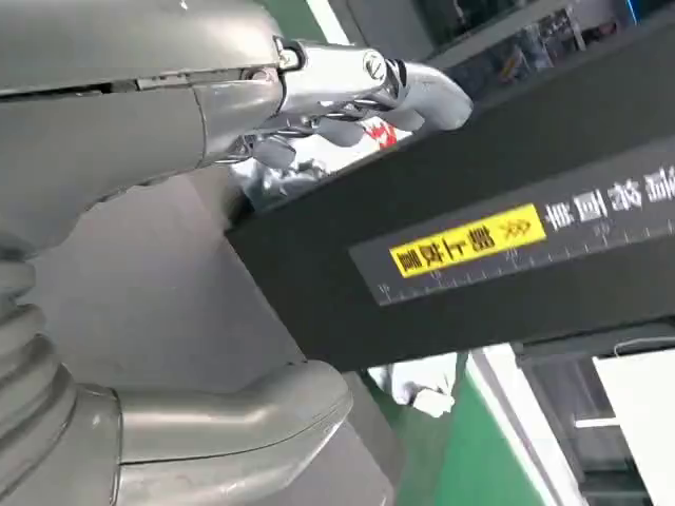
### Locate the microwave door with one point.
Microwave door not found.

